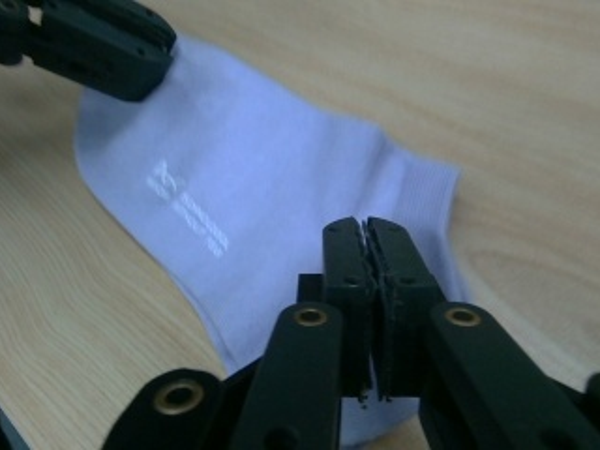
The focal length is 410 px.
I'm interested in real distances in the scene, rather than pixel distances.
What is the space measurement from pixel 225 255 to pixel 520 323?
96mm

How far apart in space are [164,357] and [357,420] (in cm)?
7.2

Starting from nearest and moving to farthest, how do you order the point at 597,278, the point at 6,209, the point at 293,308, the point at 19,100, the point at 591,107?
the point at 293,308 → the point at 597,278 → the point at 591,107 → the point at 6,209 → the point at 19,100

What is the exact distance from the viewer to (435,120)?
0.155 meters

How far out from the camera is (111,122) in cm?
18.0

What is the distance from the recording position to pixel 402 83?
0.547 feet

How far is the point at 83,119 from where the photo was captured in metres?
0.186

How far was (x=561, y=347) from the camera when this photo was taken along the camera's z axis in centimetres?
11.3

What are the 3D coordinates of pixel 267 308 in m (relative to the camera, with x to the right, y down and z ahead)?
(-0.009, 0.024, 0.117)

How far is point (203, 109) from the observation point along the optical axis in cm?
17.1

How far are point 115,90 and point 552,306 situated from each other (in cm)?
18.1

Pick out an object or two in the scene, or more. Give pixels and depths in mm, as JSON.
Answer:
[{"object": "ribbed cuff", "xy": [426, 188], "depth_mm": 137}, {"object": "sock", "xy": [257, 207], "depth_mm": 145}]

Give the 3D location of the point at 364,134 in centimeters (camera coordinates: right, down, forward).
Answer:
(2.4, -3.3, 14.8)

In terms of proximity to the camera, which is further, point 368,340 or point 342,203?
point 342,203

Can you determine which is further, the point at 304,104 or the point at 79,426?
the point at 304,104

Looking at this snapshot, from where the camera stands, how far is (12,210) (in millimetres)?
177

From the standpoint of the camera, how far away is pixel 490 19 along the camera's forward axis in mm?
173

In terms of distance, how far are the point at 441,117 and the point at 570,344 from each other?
0.298 feet
